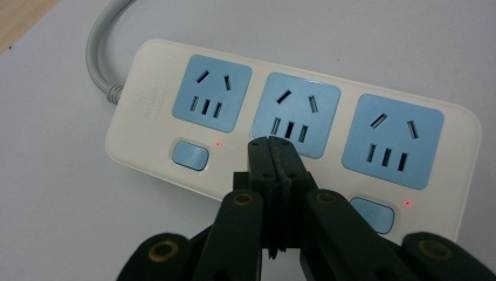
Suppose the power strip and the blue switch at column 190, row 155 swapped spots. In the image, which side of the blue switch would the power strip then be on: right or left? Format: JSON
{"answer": "left"}

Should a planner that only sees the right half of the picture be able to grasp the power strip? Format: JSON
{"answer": "yes"}

